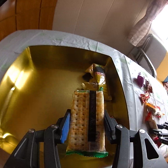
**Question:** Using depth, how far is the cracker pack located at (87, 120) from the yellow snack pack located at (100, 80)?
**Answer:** Roughly 11.7 centimetres.

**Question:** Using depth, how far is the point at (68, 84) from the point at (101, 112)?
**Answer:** Roughly 12.5 centimetres.

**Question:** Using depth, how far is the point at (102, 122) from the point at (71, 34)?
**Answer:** Roughly 44.9 centimetres.

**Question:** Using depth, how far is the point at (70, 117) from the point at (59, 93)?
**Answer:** Roughly 9.4 centimetres.

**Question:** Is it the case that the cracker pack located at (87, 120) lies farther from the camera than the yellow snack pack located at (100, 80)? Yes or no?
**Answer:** No.

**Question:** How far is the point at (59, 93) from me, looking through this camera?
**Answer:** Roughly 18.0 centimetres.

